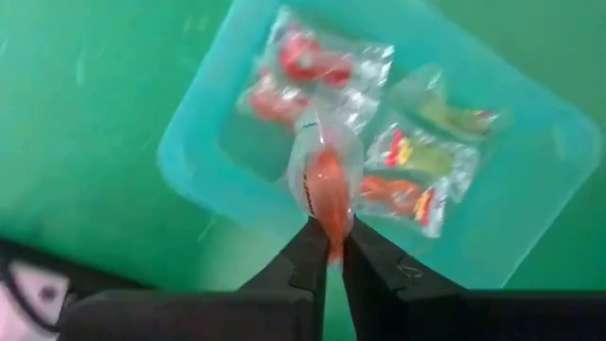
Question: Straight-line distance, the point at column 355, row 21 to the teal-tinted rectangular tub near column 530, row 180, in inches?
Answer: The straight-line distance between the point at column 355, row 21 and the teal-tinted rectangular tub near column 530, row 180 is 6.8 in.

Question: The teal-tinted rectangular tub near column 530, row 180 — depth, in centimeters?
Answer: The teal-tinted rectangular tub near column 530, row 180 sits 22.6 cm from the camera.

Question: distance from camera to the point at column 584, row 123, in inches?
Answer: The distance between the lens and the point at column 584, row 123 is 8.6 in.

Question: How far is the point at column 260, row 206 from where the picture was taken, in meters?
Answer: The distance from the camera to the point at column 260, row 206 is 0.210 m.

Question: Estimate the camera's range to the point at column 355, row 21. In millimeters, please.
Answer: The distance between the lens and the point at column 355, row 21 is 193 mm.

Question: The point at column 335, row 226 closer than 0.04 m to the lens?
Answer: no

